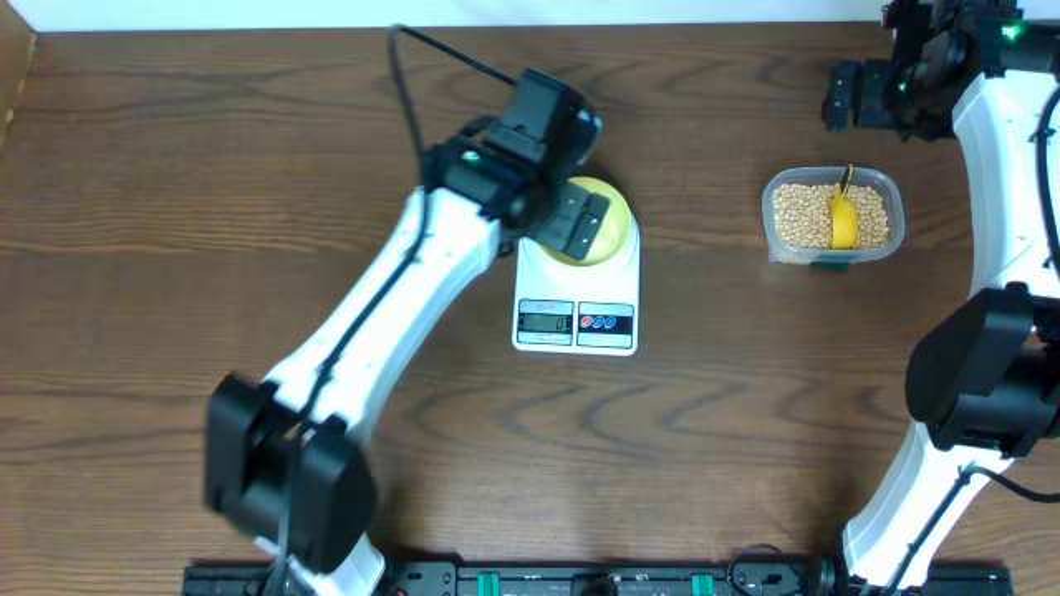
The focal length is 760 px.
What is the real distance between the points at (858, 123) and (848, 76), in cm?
5.3
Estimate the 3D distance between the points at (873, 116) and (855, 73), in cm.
5.1
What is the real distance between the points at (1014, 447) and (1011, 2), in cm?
35.3
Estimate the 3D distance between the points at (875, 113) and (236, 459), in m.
0.648
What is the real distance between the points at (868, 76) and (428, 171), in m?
0.464
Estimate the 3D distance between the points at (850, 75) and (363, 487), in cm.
61.3
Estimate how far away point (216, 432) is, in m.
0.446
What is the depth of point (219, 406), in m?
0.435
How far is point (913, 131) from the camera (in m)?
0.741
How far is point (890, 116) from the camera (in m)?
0.736
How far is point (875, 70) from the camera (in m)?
0.733
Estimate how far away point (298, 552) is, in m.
0.470
